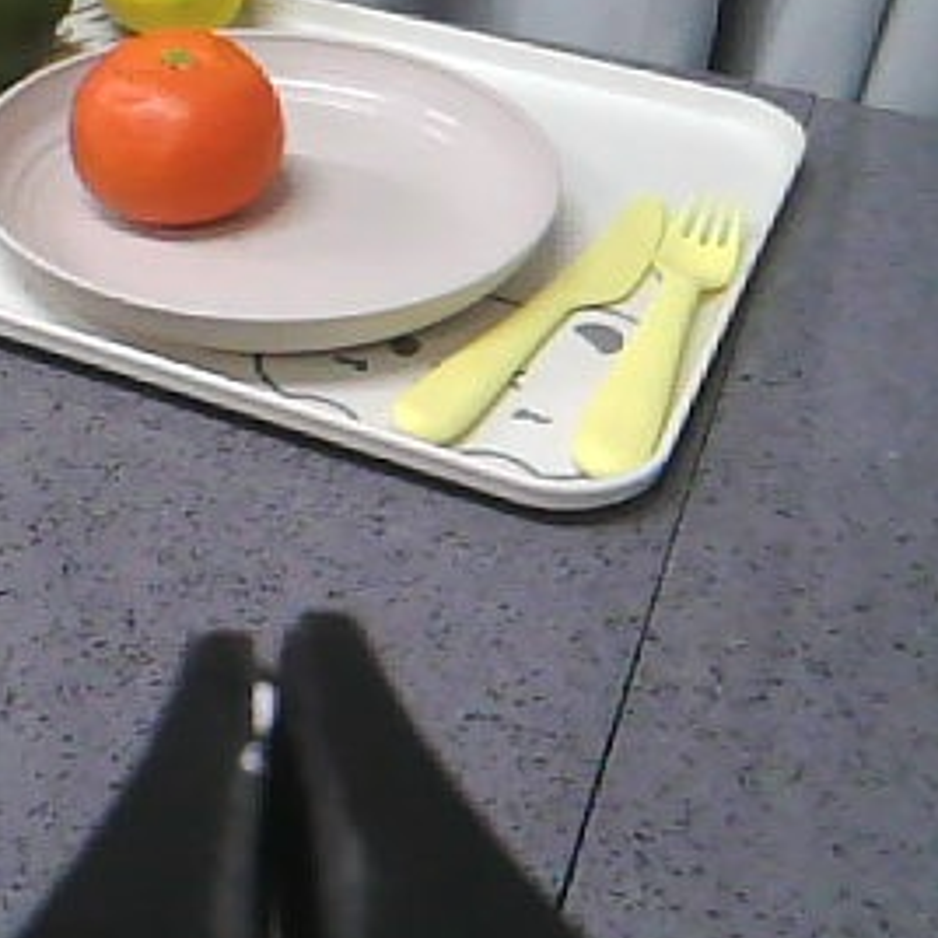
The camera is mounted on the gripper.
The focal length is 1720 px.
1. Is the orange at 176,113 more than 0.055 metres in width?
Yes.
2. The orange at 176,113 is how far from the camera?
54.9 centimetres.
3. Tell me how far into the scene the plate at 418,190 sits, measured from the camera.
61.3 centimetres.
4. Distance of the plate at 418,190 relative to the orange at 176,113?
10.7 centimetres.
